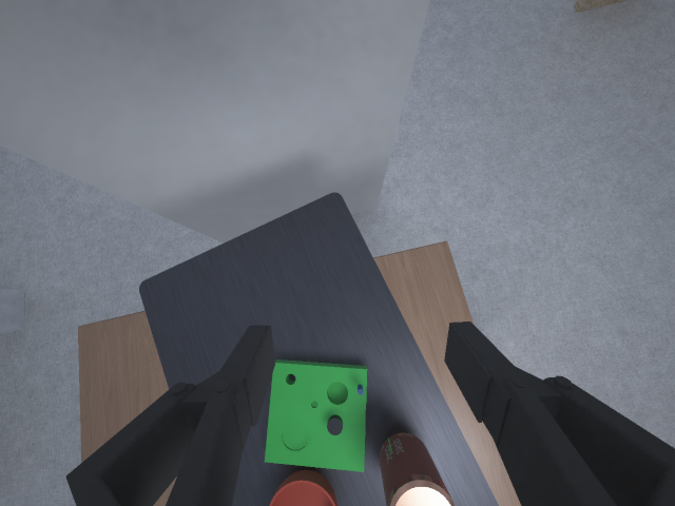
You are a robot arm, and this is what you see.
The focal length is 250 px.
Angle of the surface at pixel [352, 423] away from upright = 90°
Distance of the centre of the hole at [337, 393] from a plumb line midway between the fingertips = 11.9 cm
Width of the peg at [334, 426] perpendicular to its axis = 2.3 cm
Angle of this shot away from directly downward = 11°
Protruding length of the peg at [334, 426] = 1.1 cm
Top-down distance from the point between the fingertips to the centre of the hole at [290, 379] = 14.0 cm
